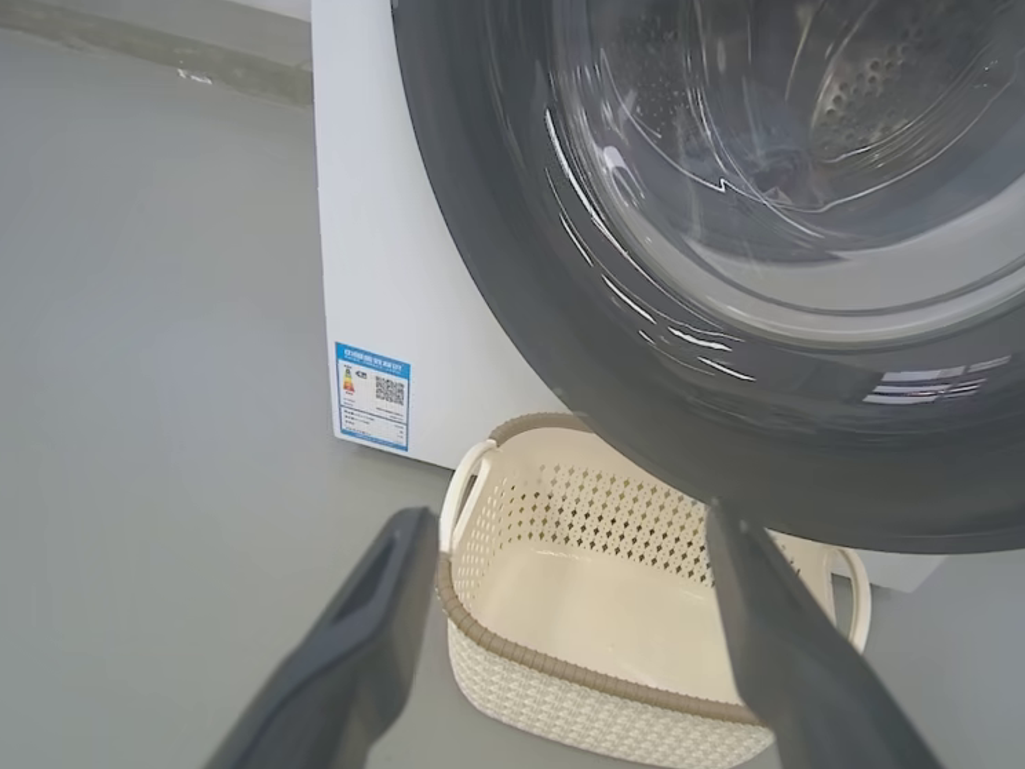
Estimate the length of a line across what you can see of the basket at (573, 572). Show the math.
Physical span ≈ 25.1 cm
Opposite edges: (526, 416), (629, 759)
Apparent span = √((629 − 526)² + (759 − 416)²) = 358 px
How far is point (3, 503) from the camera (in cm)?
52.1
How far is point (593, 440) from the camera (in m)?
0.548
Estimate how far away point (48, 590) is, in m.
0.481
